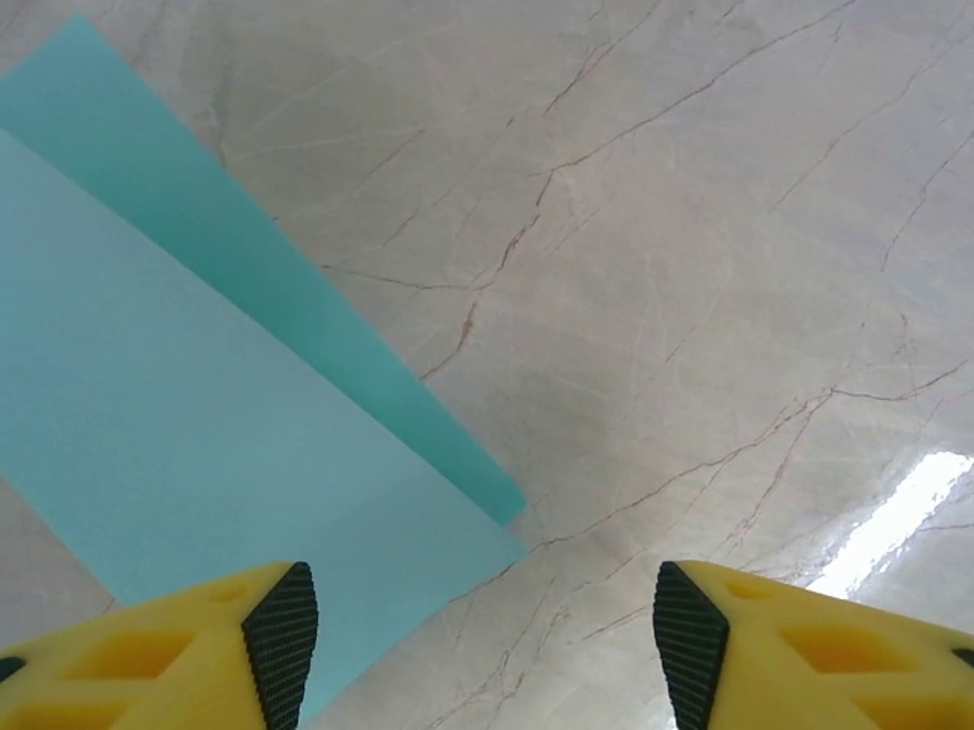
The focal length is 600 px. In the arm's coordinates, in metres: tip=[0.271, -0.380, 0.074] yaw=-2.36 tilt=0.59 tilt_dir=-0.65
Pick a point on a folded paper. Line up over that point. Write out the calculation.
Folded paper: at (200, 412)
Going straight down, the gripper lands at: (502, 537)
Offset right in the picture ≈ -0.080 m
Offset up in the picture ≈ 0.032 m
Picture right, in the arm's axes = (cos(yaw), sin(yaw)) = (cos(-2.36), sin(-2.36)) = (-0.710, -0.704)
Picture up, in the arm's axes = (-sin(yaw), cos(yaw)) = (0.704, -0.710)
Move = offset right × picture right + offset up × picture up = -0.080 × (-0.710, -0.704) + 0.032 × (0.704, -0.710) = (0.079, 0.034) m
Target = tip + move = (0.271, -0.380) + (0.079, 0.034) = (0.350, -0.346) m
Distance to move = √(0.079² + 0.034²) = 0.086 m
Lined up already (within 0.02 m)? 0.086 ≥ 0.02, so no
